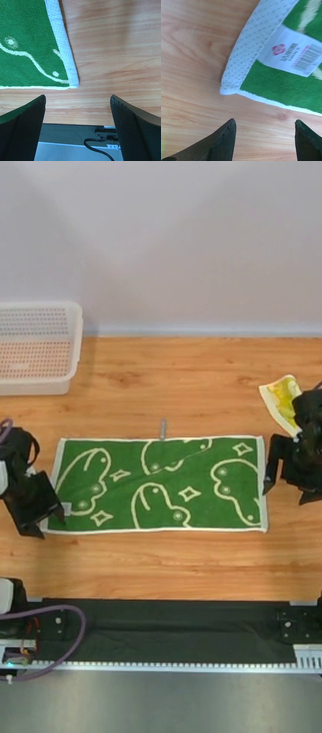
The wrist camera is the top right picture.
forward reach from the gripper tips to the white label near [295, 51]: 3.0 cm
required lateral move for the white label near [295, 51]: right
